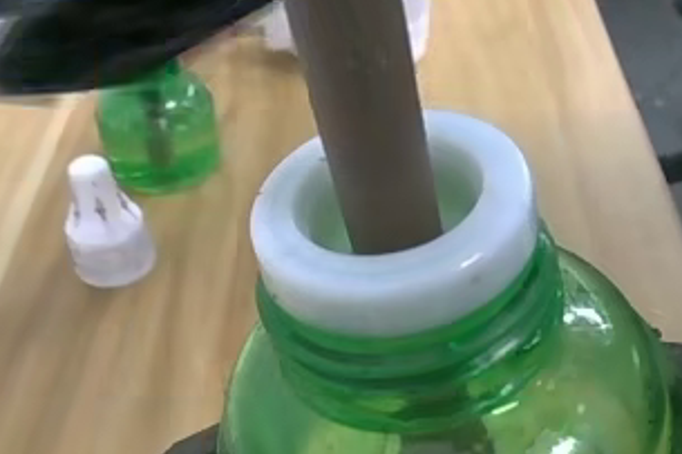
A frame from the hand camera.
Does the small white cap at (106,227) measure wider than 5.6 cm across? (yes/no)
No
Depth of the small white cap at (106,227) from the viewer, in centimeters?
I'd estimate 30.4 cm.
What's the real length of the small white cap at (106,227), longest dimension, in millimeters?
My estimate is 47 mm.
